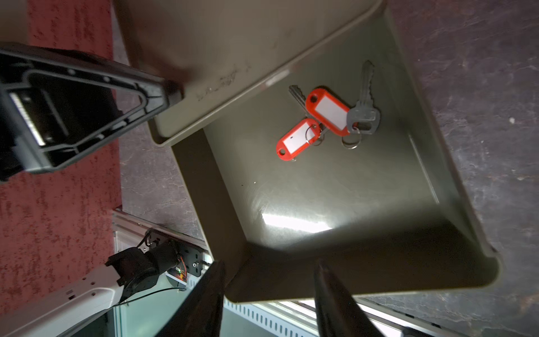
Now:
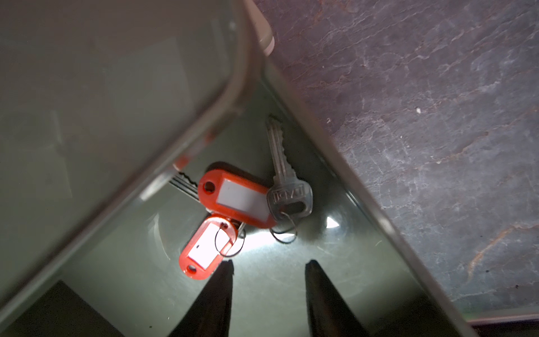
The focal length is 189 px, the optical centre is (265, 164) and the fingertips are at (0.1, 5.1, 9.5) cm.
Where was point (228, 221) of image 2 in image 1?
[317, 124]
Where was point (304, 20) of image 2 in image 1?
[413, 17]
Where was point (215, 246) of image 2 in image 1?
[303, 139]
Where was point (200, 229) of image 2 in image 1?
[297, 126]
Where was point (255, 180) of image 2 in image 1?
[344, 103]
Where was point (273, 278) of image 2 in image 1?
[331, 175]
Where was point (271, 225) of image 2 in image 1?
[344, 133]
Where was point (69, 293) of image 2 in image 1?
[206, 142]
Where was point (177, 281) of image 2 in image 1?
[269, 158]
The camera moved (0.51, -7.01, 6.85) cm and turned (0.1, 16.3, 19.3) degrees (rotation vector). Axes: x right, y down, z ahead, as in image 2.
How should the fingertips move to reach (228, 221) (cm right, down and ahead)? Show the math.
In image 1: (317, 124)
Lens distortion: small, but non-square pixels can throw off triangulation
Estimated depth ≈ 10.9 cm
Right of the camera ≈ -2.2 cm
Down from the camera ≈ 3.0 cm
From the fingertips = (right, down, depth) - fingertips = (-2.2, 3.0, 10.9) - (0.1, 5.1, 9.5) = (-2.3, -2.1, 1.4) cm
Between the fingers? no
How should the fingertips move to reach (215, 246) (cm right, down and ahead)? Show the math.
In image 1: (303, 139)
Lens distortion: small
With the camera's turn undone = (303, 139) rotated by (-0.1, -16.3, -19.3) degrees = (239, 137)
Disparity in y = 137 - 246 = -109 px
Pixels from centre = 137 - 164 = -27 px
Depth = (focal length × move down - pixels from centre × move ahead) / disparity = (189 × (-7.01) - (-27) × 6.85) / (-109) = (-1324.89 - (-184.95)) / (-109) = -1139.94 / (-109) = 10.5 cm
Right of the camera ≈ -2.8 cm
Down from the camera ≈ 4.3 cm
From the fingertips = (right, down, depth) - fingertips = (-2.8, 4.3, 10.5) - (0.1, 5.1, 9.5) = (-2.9, -0.8, 1.0) cm
Between the fingers? maybe
